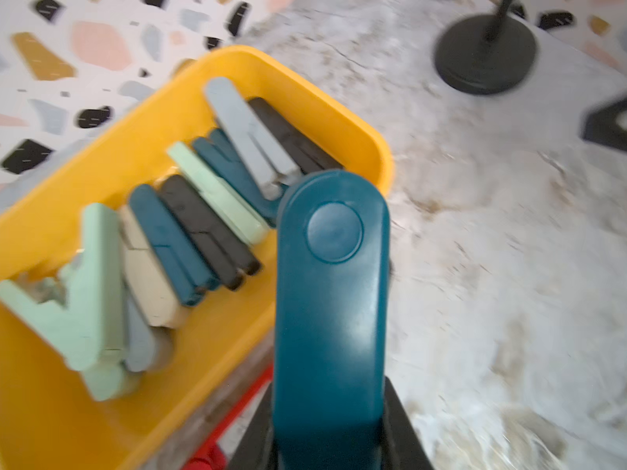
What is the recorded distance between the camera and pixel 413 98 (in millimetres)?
323

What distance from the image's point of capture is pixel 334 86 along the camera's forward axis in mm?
347

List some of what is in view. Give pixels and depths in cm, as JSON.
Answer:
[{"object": "yellow storage box", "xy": [320, 100], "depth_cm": 24.6}, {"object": "dark teal pruning plier", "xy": [331, 285], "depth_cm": 6.8}]

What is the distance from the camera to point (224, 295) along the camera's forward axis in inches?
10.28

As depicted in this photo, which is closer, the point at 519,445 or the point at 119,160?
the point at 519,445

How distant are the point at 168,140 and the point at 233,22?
241 mm

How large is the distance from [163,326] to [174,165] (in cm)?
17.1

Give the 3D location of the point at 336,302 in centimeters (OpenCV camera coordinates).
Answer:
(0.6, 1.7, 6.8)

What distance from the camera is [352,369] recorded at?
68 millimetres

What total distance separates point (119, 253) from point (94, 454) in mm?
155

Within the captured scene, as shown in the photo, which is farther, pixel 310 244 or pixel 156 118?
pixel 156 118

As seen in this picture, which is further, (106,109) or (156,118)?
(106,109)

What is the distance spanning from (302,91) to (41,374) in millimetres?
330

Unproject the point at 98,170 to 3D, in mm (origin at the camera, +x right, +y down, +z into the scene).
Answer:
(-215, -60, 271)

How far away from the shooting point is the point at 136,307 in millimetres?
241

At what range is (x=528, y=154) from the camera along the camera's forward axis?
0.28m

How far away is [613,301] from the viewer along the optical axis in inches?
8.60

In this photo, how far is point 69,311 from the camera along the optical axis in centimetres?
21.8
